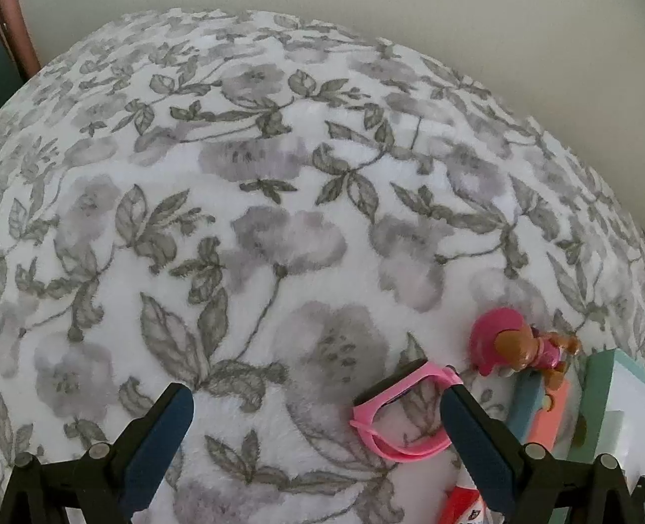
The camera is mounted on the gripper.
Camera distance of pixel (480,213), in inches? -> 8.2in
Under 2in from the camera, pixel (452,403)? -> No
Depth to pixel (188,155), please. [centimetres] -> 19.6cm
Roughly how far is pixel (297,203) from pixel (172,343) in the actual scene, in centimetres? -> 11.4cm
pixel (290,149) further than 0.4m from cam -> No
